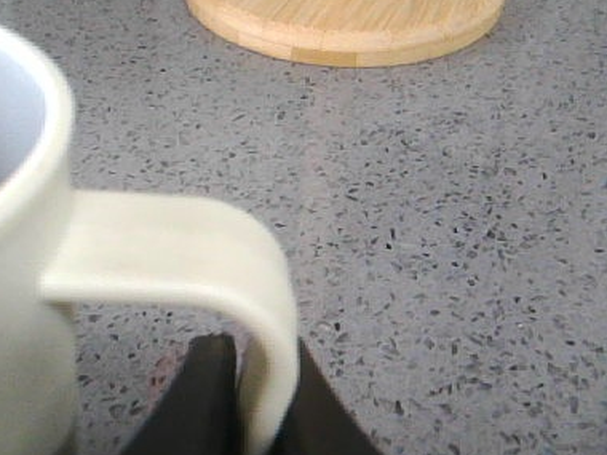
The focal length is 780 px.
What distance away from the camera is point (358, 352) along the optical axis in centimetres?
18.6

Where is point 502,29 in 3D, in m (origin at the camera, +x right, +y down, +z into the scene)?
(0.076, -0.077, 0.310)

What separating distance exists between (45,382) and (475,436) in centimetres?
11.3

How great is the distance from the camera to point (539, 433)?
0.569 feet

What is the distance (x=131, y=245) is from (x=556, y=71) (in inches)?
9.55

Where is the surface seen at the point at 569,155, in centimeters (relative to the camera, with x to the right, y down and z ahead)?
(8.1, -2.2, 24.9)

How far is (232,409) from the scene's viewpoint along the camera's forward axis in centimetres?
9.3

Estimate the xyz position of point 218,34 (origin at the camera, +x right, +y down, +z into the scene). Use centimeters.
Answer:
(-3.2, -7.3, 29.6)

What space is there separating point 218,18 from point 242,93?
43 mm

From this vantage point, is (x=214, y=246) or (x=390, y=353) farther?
(x=390, y=353)

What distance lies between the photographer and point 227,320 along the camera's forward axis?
192 millimetres

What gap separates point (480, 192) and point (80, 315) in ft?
0.388

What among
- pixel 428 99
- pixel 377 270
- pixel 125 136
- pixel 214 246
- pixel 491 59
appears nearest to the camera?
pixel 214 246

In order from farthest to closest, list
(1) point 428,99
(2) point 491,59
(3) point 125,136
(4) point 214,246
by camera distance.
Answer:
(2) point 491,59, (1) point 428,99, (3) point 125,136, (4) point 214,246

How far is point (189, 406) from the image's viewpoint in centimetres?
9.0

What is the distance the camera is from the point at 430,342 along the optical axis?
190 millimetres

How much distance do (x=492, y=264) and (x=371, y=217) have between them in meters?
0.034

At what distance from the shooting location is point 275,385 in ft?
0.280

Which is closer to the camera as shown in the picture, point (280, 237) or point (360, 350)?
point (360, 350)

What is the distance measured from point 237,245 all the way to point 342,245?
132mm

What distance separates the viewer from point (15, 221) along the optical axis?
0.066 metres

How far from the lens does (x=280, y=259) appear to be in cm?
8.8

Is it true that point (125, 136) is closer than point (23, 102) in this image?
No
